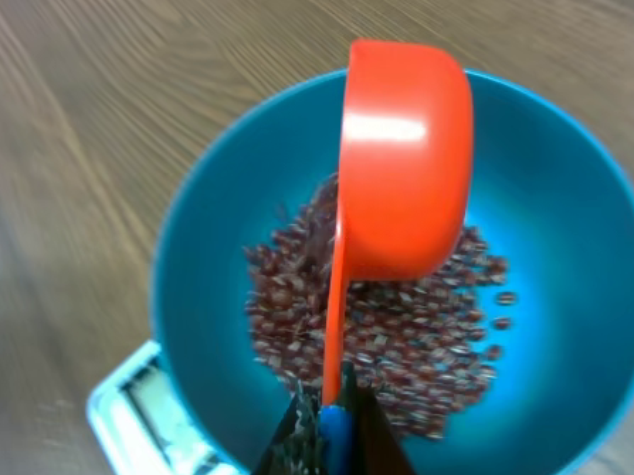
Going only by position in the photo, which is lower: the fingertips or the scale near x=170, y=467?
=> the scale near x=170, y=467
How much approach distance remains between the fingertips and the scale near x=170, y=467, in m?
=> 0.079
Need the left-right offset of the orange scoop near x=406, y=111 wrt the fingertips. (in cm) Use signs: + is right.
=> 1.3
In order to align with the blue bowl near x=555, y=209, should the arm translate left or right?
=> right
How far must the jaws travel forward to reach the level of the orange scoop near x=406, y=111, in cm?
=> 3.3
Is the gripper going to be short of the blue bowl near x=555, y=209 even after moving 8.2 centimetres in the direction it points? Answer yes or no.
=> yes
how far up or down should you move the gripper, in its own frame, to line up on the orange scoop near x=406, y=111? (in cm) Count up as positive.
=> 5.6
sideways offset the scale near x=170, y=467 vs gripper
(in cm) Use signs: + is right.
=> -8.3
